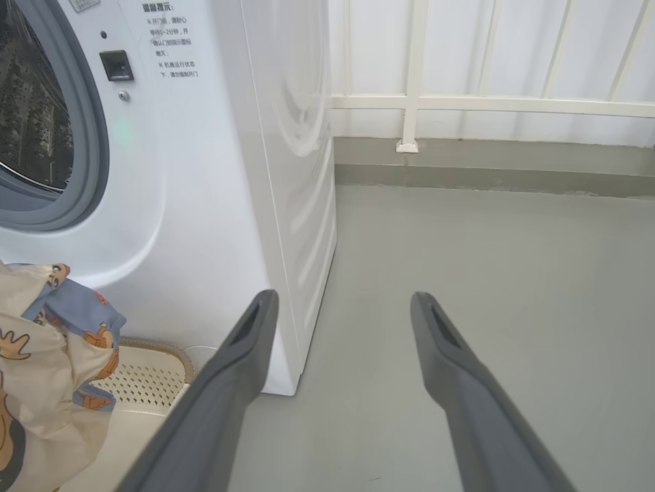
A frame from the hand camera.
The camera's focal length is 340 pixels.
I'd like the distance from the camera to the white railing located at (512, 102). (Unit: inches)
34.2 in
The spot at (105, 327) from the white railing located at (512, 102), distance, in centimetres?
100.6 cm
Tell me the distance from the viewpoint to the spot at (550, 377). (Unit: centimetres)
47.3 cm
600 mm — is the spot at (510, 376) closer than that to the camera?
Yes
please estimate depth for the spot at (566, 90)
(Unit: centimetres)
87.0 cm
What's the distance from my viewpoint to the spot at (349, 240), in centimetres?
77.1 cm
